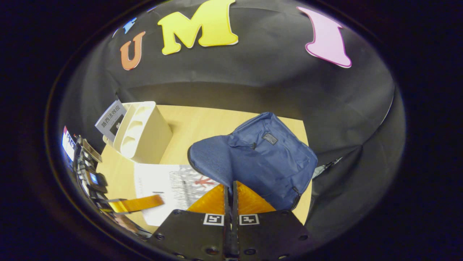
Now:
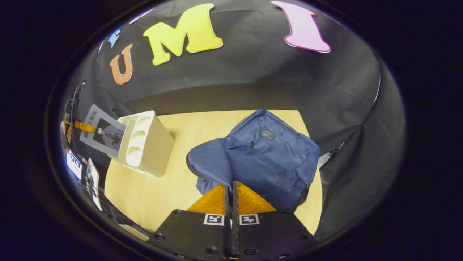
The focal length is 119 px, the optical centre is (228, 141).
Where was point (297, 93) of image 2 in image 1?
[305, 104]
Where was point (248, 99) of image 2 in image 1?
[253, 102]
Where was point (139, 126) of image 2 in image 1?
[138, 115]
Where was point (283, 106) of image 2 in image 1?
[288, 114]
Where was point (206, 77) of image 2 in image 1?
[214, 73]
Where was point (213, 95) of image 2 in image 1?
[219, 93]
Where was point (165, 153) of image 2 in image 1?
[160, 146]
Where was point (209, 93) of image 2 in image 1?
[215, 90]
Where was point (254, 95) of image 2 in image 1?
[261, 98]
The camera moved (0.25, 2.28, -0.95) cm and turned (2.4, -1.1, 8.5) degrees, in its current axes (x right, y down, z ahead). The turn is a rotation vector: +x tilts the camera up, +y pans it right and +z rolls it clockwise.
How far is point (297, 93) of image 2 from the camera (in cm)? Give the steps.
Match in image 1: (305, 104)
Lens distortion: too large to triangulate
Depth ≈ 35.1 cm
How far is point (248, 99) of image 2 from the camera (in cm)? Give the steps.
Match in image 1: (253, 102)
Lens distortion: too large to triangulate
Depth ≈ 44.5 cm
